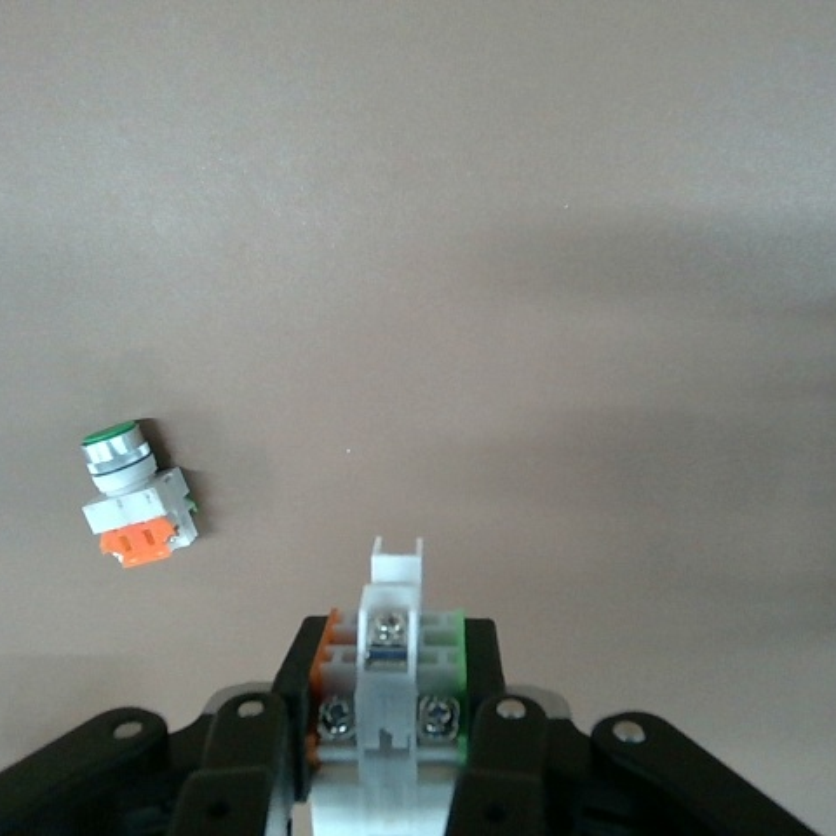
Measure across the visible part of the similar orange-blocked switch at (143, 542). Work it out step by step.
True size ≈ 3.4 cm
Opposite edges: (104, 553), (174, 534)
Size in the image = √((174 - 104)² + (553 - 534)²) = 73 px
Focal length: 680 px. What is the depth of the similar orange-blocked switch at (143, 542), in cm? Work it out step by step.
Depth = focal length × true size / size in the image = 680 × 3.4 / 73 = 31.7 cm
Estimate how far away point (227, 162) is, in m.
0.286
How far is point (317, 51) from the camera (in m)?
0.273
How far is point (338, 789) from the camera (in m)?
0.124
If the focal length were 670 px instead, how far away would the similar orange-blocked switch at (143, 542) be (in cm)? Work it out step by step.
Depth = focal length × true size / size in the image = 670 × 3.4 / 73 = 31.2 cm
